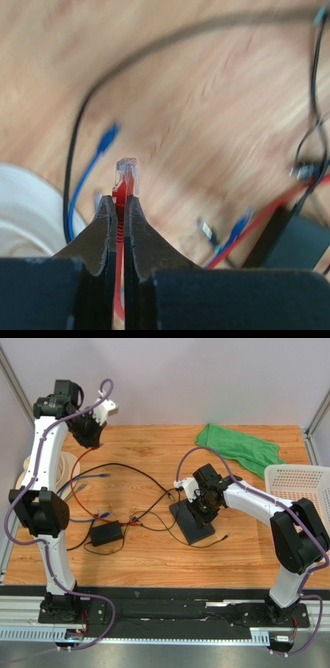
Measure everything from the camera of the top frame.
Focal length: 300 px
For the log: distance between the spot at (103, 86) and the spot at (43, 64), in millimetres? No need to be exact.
79

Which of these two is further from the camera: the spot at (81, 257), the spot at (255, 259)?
spot at (255, 259)

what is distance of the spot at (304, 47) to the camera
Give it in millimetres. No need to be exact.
356

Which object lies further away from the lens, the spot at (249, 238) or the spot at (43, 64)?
spot at (249, 238)

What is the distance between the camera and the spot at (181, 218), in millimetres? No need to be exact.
395

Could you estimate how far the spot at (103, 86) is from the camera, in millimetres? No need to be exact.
357

